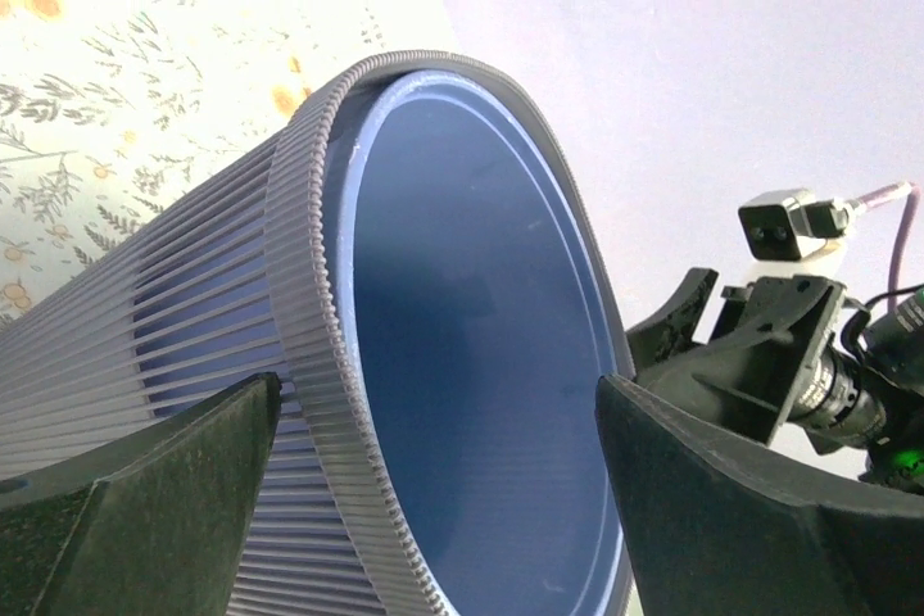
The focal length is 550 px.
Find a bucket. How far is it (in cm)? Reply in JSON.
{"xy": [408, 481], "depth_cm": 36.1}
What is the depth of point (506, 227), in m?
0.336
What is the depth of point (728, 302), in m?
0.375
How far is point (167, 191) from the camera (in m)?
0.436
